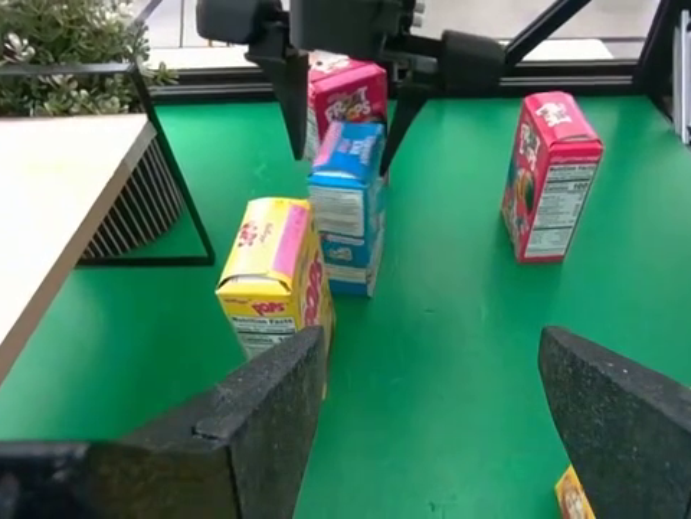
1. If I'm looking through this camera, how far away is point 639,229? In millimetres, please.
The distance between the lens and point 639,229 is 415 mm.
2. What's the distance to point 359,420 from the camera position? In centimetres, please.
The camera sees point 359,420 at a depth of 31.8 cm.
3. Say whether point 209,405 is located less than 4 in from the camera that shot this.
Yes.
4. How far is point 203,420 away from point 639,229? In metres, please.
From point 203,420 to point 639,229 it is 0.463 m.
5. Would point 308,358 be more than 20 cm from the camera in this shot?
No.
